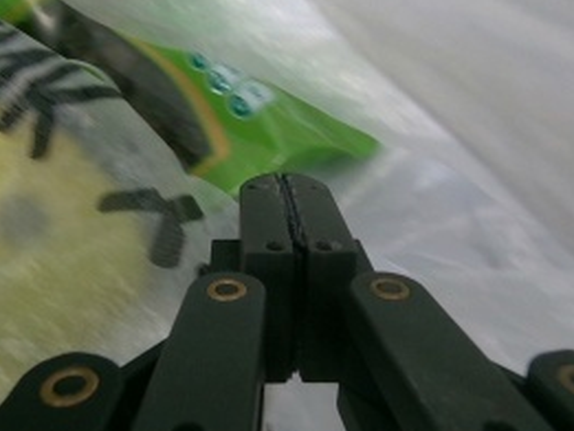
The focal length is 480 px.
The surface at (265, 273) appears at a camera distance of 3.1 in.
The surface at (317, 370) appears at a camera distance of 3.2 in.
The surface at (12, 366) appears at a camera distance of 3.9 in.
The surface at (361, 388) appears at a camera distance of 2.9 in.
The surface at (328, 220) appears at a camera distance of 3.5 in.
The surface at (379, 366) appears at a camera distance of 2.5 in.
